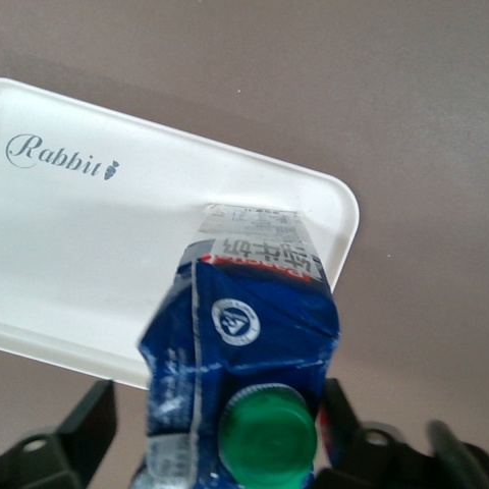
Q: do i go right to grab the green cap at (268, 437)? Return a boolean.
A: true
